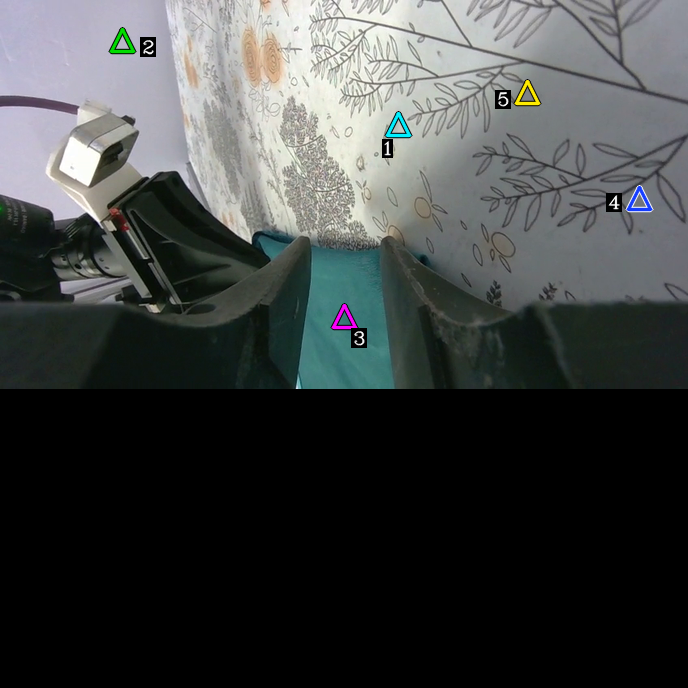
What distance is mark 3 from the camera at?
~20.0 cm.
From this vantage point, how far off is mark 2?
~55.2 cm.
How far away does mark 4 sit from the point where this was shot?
~7.1 cm.
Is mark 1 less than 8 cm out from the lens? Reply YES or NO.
NO.
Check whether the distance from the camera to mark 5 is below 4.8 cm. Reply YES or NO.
NO.
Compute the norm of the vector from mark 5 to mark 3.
~15.5 cm.
